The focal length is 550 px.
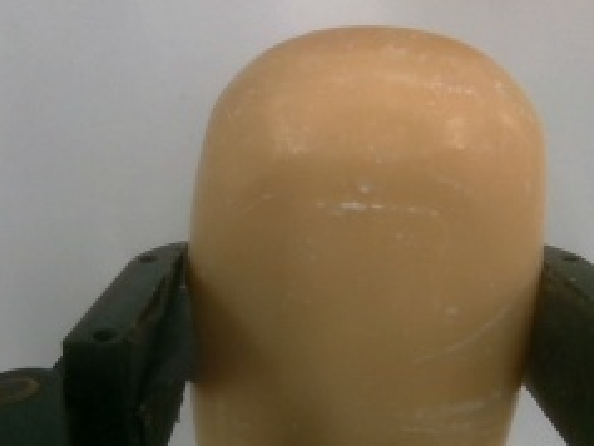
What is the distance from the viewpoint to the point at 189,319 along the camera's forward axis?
91 mm

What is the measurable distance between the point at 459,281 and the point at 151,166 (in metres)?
0.11

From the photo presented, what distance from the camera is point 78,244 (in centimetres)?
16.9

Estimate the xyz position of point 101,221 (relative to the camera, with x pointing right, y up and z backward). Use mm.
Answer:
(-60, 0, -169)

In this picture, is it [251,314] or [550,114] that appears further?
[550,114]

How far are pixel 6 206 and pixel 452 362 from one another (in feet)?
0.47

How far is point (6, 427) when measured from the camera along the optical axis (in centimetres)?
5.8

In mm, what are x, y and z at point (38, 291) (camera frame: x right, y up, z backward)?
(-81, -22, -170)

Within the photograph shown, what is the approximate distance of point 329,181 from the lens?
0.256 ft

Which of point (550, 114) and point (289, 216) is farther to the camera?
point (550, 114)

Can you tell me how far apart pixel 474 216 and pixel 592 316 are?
0.02 m

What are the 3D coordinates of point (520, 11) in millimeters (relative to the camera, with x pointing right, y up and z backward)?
(69, 66, -171)

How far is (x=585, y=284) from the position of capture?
8.2cm

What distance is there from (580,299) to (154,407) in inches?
2.51

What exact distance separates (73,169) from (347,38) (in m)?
0.11

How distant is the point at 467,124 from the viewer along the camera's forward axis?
0.262ft

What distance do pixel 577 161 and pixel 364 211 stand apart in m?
0.13

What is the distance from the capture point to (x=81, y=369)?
66 millimetres

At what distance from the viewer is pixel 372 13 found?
0.17m

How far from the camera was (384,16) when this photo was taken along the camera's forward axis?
0.17 m

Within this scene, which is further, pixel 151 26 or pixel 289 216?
pixel 151 26
